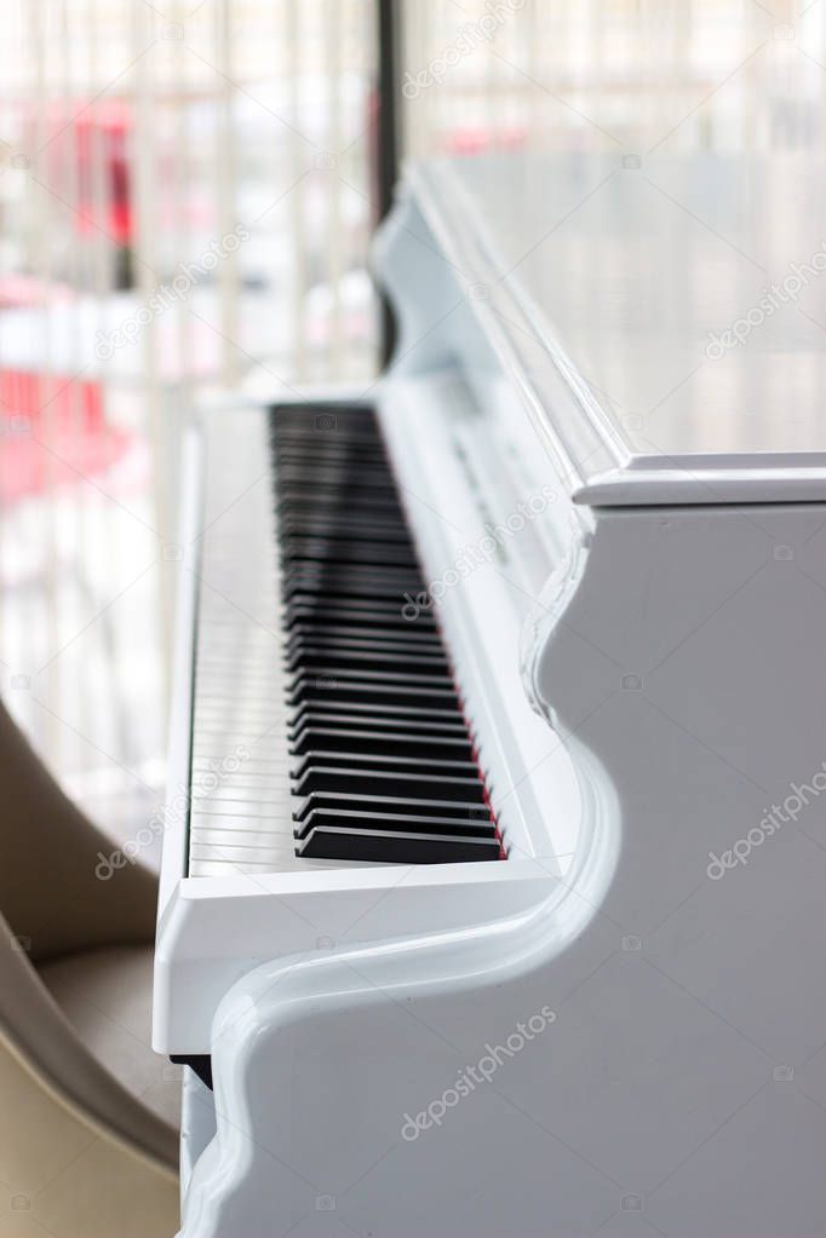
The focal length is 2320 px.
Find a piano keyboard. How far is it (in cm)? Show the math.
Position in the image: (327, 673)
Edge pixels: (293, 409), (356, 862)
Apparent size = √((356 - 293)² + (862 - 409)²) = 457 px
Physical size ≈ 29.0 cm
Depth = focal length · physical size / apparent size = 2320 · 29.0 / 457 = 147.2 cm
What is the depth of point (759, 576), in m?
1.232
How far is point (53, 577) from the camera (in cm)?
220.9
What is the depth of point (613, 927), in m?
1.260
